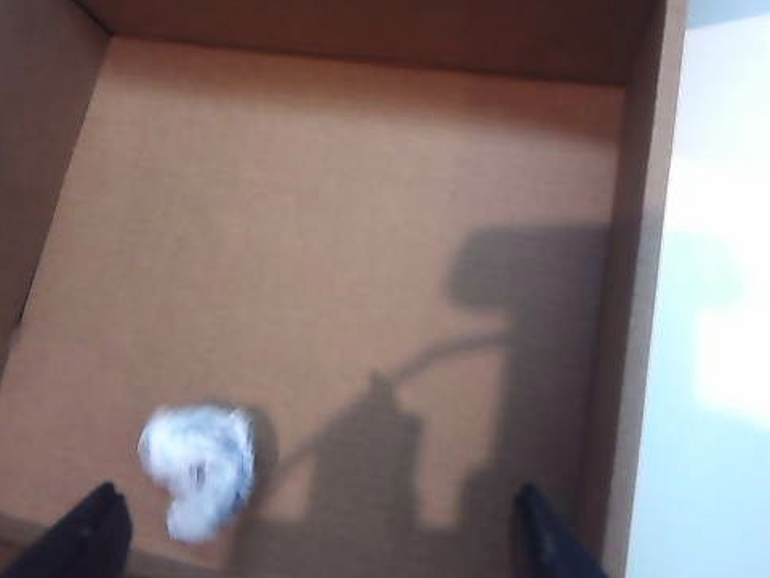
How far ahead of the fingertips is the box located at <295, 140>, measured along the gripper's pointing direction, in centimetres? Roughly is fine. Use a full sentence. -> The along-axis distance from the fingertips to the box located at <295, 140> works out to 17 centimetres.
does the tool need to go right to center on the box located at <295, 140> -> nope
